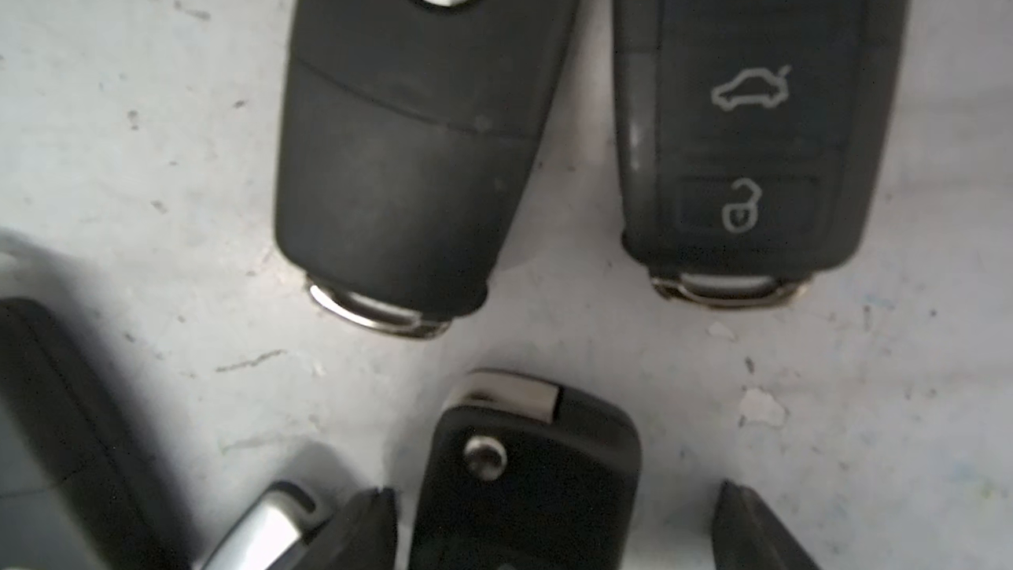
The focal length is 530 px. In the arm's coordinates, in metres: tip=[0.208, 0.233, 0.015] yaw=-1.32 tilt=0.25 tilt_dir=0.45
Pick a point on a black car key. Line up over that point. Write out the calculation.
Black car key: at (740, 211)
Spot straight below the gripper: (565, 518)
Offset right in the image ~ 0.023 m
Offset up in the image ~ 0.057 m
Image right, in the arm's axes = (cos(yaw), sin(yaw)) = (cos(-1.32), sin(-1.32)) = (0.248, -0.969)
Image up, in the arm's axes = (-sin(yaw), cos(yaw)) = (0.969, 0.248)
Move = offset right * image right + offset up * image up = 0.023 * (0.248, -0.969) + 0.057 * (0.969, 0.248) = (0.061, -0.008) m
New position = tip + move = (0.208, 0.233) + (0.061, -0.008) = (0.269, 0.225) m
Distance to move = sqrt(0.061**2 + (-0.008)**2) = 0.062 m
Already lined up (within 0.02 m)? 0.062 >= 0.02, so no
